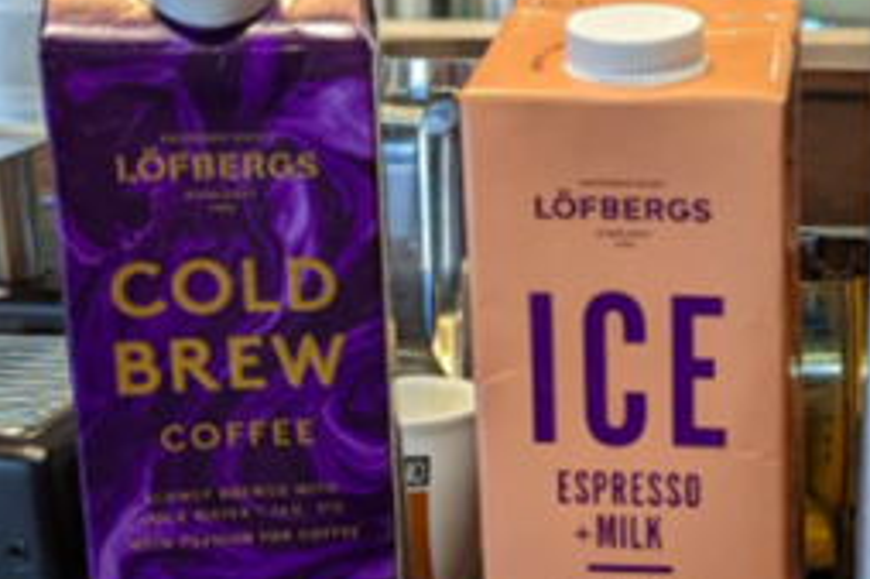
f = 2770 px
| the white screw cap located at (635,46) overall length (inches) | 1.2 |
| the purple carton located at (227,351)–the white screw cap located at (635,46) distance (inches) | 4.8 |
